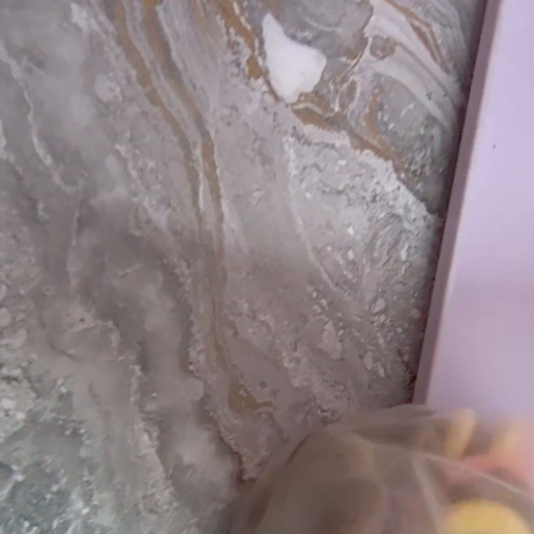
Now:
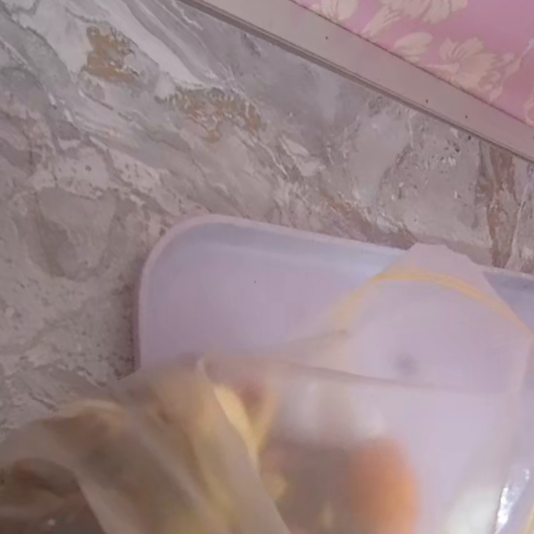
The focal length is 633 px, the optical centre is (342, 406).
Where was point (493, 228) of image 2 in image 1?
out of view
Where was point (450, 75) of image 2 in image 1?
out of view
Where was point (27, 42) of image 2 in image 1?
out of view
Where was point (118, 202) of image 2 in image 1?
out of view
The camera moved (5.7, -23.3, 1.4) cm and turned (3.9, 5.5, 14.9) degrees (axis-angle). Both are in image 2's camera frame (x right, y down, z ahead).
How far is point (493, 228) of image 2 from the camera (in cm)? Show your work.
Same point in image 1: out of view, so can't triangulate
Depth ≈ 35.0 cm
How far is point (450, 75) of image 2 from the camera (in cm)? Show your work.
Same point in image 1: out of view, so can't triangulate
Depth ≈ 35.8 cm
